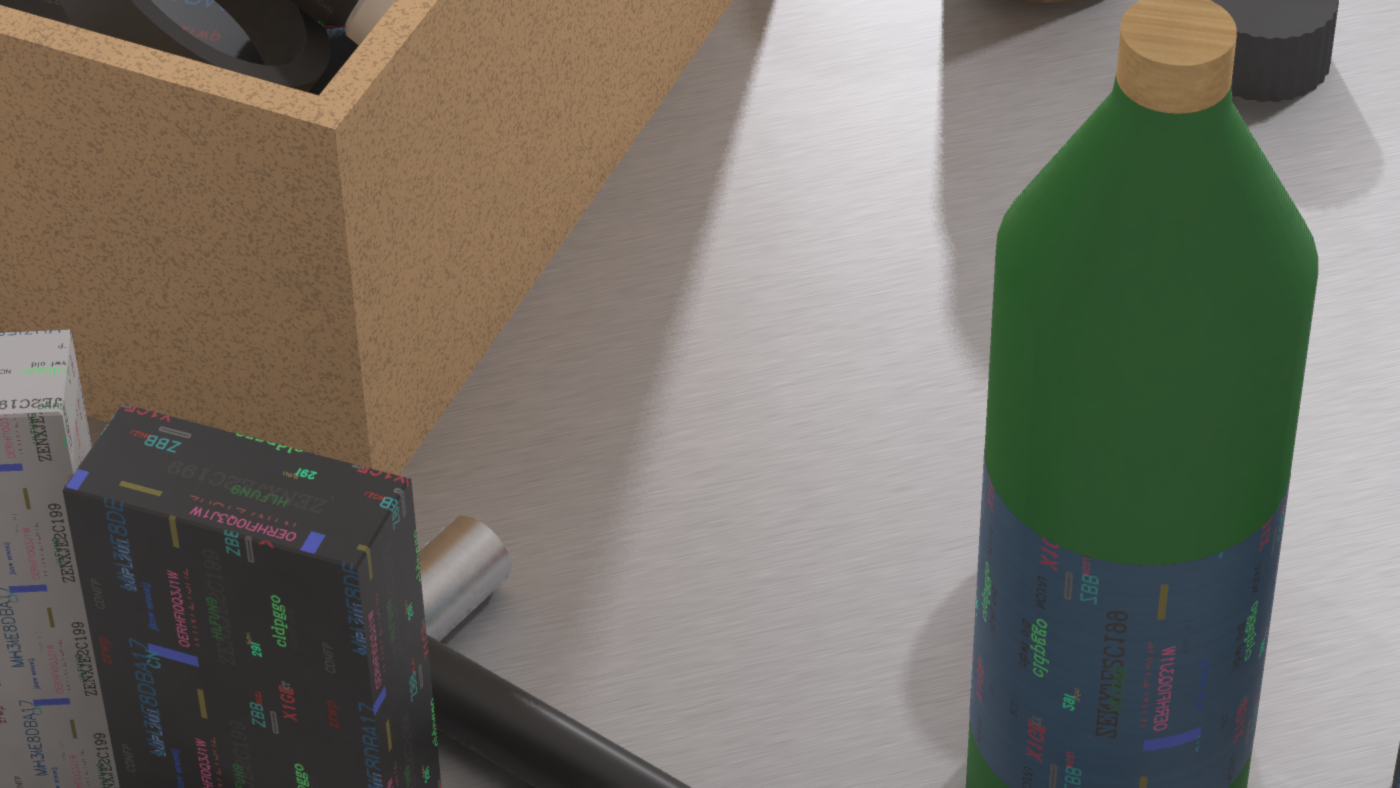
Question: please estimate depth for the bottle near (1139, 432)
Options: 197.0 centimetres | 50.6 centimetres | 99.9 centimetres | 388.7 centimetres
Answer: 99.9 centimetres

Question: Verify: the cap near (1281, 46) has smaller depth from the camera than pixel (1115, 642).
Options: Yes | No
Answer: No

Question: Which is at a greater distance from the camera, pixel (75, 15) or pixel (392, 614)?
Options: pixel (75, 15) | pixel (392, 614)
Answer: pixel (75, 15)

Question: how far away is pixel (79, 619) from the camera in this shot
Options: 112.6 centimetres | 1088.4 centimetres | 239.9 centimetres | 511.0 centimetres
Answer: 112.6 centimetres

